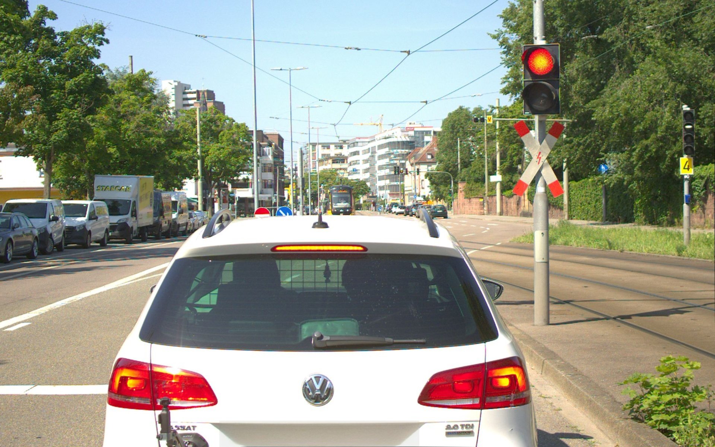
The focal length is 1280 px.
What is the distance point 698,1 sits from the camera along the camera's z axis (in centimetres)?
5324

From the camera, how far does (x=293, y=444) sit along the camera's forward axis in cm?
446

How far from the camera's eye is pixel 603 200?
72911 mm

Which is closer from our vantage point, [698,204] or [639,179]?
[698,204]

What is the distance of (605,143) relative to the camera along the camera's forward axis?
59418 mm

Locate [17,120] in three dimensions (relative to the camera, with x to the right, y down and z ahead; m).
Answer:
(-12.35, -3.59, 46.65)

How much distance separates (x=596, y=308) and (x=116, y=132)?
169 ft

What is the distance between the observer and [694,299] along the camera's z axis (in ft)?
56.7

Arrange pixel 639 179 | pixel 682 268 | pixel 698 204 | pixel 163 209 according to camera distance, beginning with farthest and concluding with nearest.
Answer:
pixel 163 209 > pixel 639 179 > pixel 698 204 > pixel 682 268

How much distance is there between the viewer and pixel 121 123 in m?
63.4

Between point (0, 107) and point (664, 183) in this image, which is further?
point (664, 183)

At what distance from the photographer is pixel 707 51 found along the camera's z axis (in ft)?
174

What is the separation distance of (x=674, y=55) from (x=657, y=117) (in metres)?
2.67

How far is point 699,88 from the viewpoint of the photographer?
51124 millimetres

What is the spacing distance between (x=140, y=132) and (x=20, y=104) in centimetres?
1733

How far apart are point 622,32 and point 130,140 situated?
25142mm

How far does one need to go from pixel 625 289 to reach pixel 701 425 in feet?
40.1

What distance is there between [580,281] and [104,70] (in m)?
37.7

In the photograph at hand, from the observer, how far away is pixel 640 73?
181 ft

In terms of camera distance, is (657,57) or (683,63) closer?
(683,63)

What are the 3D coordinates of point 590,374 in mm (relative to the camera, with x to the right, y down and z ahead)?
(1850, 1215, 10054)

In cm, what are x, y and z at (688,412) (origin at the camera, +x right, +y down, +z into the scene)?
(201, 115, 769)

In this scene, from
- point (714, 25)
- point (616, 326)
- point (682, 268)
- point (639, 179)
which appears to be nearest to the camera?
point (616, 326)
